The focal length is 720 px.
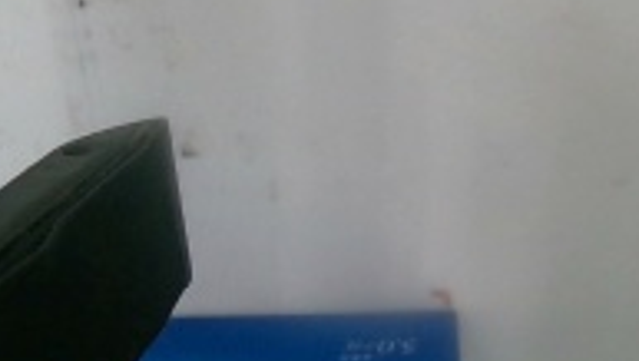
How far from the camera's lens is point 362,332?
0.342 metres

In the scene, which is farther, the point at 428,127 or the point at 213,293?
the point at 213,293

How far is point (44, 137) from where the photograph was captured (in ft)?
1.131

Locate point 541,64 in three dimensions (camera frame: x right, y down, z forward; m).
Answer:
(0.097, -0.050, 0.301)

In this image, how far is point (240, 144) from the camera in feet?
1.095

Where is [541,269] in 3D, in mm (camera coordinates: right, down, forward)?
(107, 44, 338)

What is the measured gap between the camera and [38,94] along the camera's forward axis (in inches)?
13.29

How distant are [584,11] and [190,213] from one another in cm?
20.0

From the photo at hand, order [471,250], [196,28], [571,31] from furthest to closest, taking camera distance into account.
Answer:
[471,250] → [196,28] → [571,31]

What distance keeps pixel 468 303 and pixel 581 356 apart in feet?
0.216

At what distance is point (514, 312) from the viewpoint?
34.9cm

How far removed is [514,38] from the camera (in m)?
0.298

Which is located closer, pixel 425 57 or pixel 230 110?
pixel 425 57

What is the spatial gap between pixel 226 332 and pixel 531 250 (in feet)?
0.483

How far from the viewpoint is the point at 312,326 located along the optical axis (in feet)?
1.157

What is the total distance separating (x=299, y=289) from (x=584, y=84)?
0.543 feet

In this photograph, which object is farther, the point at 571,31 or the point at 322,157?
the point at 322,157

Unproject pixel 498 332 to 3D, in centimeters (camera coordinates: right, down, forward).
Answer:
(8.9, 7.6, 35.4)

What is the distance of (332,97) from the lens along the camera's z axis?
320 millimetres

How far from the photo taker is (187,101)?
0.329 metres

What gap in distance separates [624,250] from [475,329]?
0.273 feet

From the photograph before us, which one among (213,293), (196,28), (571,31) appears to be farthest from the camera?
(213,293)

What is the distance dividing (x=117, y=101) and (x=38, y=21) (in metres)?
0.045
